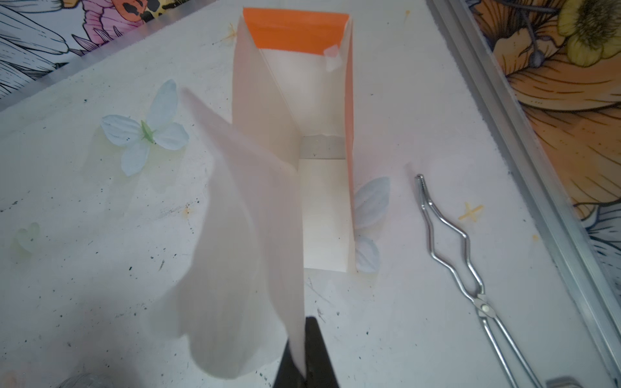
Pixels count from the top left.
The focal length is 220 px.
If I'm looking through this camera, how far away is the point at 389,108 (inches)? roughly 8.6 inches
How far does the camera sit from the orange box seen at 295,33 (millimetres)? roughly 102 millimetres
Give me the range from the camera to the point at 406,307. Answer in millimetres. roughly 198 millimetres
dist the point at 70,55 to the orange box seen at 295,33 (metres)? roughly 0.394 metres
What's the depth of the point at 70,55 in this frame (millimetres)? roughly 301 millimetres
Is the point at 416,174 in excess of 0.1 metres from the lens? yep
